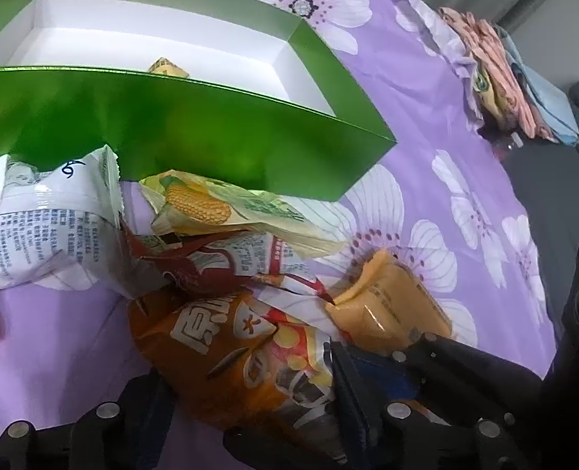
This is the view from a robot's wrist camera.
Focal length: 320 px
What's the depth of the corn packet located at (216, 211) in this frame? Roughly is fine. Answer: 12 centimeters
What is the depth value of the orange panda snack bag located at (247, 368)? Roughly is fine. Answer: 10 centimeters
I'd like to know the distance between the corn packet located at (216, 211) and the orange panda snack bag located at (247, 368). Roughly is fine. Answer: 6 centimeters
how far is the red-white packet located at (226, 263) from the white packet located at (54, 232) in real life
Roughly is fine. Answer: 6 centimeters
What's the distance to the green box located at (153, 138) from the camera position? Roughly is fine. Answer: 14 centimeters
Find the distance between the red-white packet located at (226, 263) and the camera. Roughly is fine. Answer: 11 centimeters
